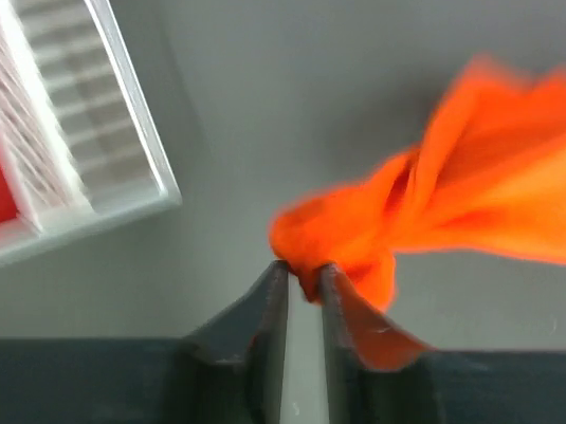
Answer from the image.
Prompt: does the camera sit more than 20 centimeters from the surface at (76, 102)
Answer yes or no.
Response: Yes

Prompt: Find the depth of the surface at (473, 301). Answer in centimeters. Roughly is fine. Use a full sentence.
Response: The distance from the camera to the surface at (473, 301) is 40 centimeters.

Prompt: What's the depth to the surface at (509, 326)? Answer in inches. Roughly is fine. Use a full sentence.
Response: The distance from the camera to the surface at (509, 326) is 16 inches.

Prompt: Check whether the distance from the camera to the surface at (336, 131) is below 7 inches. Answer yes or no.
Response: No

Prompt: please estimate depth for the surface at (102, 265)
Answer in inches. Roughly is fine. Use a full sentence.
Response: Looking through the camera, the surface at (102, 265) is about 14 inches away.

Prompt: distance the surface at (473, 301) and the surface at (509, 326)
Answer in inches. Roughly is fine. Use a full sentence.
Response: Measured point to point, the surface at (473, 301) and the surface at (509, 326) are 2 inches apart.

